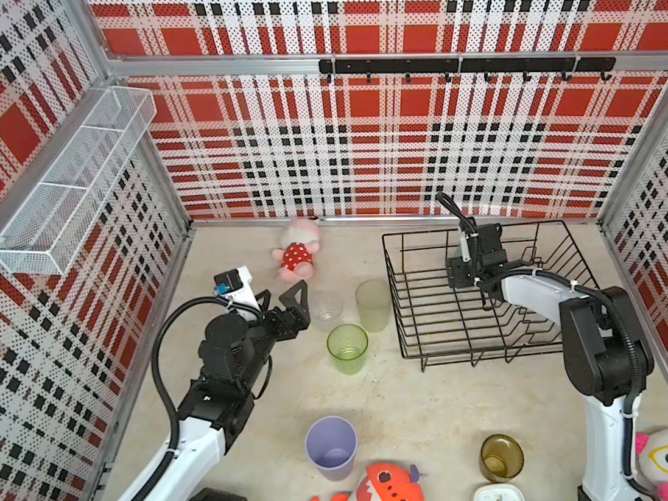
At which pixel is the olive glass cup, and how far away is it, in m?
(501, 459), 0.834 m
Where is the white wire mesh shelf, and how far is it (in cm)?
(47, 232), 70.3 cm
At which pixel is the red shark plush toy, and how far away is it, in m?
(390, 499), 0.710 m
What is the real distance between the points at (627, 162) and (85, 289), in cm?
126.1
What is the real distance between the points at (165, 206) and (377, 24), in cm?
71.5
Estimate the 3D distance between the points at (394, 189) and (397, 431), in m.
0.645
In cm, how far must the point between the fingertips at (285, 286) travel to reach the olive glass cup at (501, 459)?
51.3
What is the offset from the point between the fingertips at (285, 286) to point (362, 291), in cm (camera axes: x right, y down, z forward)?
13.0, 2.0, 16.3
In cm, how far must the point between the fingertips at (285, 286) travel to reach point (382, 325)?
29.8
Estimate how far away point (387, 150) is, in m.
1.128
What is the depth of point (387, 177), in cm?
119.8
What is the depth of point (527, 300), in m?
0.712
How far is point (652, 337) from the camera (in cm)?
106.0
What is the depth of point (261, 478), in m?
0.822
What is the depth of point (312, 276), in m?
1.084
